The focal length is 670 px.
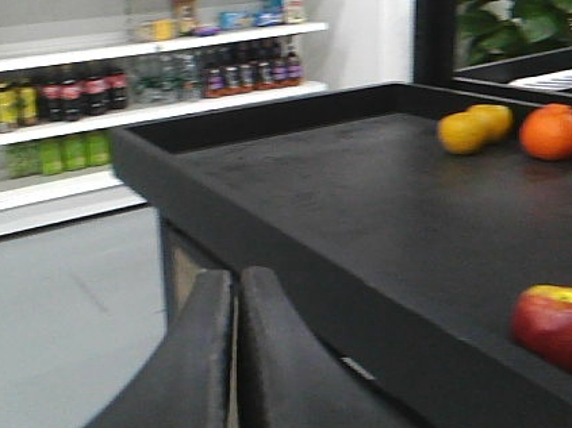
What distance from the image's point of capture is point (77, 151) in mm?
2967

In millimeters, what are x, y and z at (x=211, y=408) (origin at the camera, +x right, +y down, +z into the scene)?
(-8, 21, 76)

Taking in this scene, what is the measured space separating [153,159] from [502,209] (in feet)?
1.739

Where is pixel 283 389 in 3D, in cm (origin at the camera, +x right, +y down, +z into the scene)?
(0.0, 2.0, 8.1)

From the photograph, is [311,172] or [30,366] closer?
[311,172]

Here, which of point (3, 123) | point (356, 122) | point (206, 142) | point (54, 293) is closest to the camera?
point (206, 142)

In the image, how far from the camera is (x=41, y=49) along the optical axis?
288.3cm

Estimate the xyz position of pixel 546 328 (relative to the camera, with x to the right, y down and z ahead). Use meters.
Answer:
(0.205, 0.089, 0.562)

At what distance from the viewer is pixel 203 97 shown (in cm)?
312.4

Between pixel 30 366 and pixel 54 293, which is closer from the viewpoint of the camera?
pixel 30 366

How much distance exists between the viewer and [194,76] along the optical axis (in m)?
3.072

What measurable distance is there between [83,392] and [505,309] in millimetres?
1296

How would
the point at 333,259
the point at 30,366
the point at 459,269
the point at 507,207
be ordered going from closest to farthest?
the point at 333,259 < the point at 459,269 < the point at 507,207 < the point at 30,366

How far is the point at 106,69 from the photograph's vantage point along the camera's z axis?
2.991 meters

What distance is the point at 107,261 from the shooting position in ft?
8.074

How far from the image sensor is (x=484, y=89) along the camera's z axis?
150.0 cm

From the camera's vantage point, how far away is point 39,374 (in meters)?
1.795

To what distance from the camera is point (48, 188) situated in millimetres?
2819

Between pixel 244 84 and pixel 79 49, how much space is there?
31.10 inches

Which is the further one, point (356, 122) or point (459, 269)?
point (356, 122)

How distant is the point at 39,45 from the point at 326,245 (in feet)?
8.433

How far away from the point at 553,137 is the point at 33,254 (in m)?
1.999

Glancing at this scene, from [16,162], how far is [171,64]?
0.832 metres
